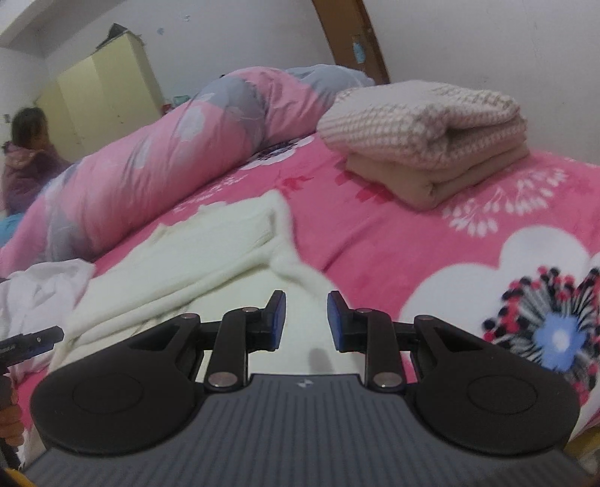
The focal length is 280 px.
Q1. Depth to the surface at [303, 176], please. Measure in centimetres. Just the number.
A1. 55.2

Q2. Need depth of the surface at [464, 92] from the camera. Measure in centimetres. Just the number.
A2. 30.7

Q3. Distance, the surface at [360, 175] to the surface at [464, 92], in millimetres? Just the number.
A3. 218

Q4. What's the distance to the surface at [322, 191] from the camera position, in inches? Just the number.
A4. 18.3

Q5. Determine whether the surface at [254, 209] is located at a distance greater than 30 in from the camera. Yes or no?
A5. No.

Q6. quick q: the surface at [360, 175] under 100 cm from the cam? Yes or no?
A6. Yes.

